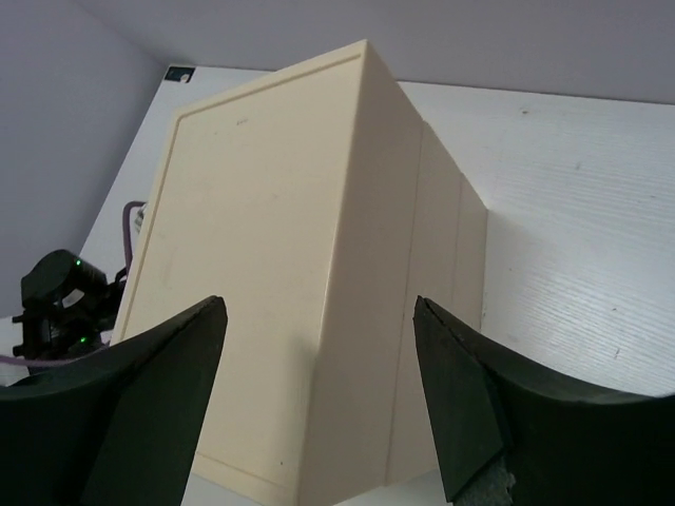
1. Looking at this photo, what's the depth of pixel (331, 90)?
21.8 centimetres.
2. Looking at this photo, what's the depth of pixel (0, 236)?
79.7 centimetres.
3. Looking at this photo, what's the depth of pixel (172, 89)?
83.6 centimetres.
4. Looking at this photo, what's the depth of pixel (490, 490)?
7.7 centimetres.
5. Looking at this photo, what's the depth of pixel (132, 324)?
26.3 centimetres.
6. Looking at this photo, what's the depth of pixel (36, 227)?
83.2 centimetres.
7. Where along the depth axis is pixel (176, 235), counting from the camera?
26.3 centimetres.
